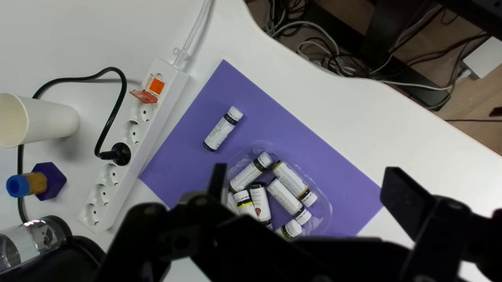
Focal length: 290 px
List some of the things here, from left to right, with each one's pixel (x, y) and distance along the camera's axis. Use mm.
clear plastic container: [19, 244], 485 mm
white paper cup: [23, 120], 465 mm
purple hexagonal object: [56, 180], 547 mm
black power plug: [120, 153], 461 mm
white power strip: [138, 124], 477 mm
small white vial: [229, 120], 439 mm
small white vial: [252, 171], 428 mm
small white vial: [257, 191], 429 mm
small white vial: [276, 188], 419 mm
small white vial: [286, 175], 414 mm
clear plastic container: [321, 210], 429 mm
purple mat: [348, 199], 420 mm
white power adapter: [486, 57], 954 mm

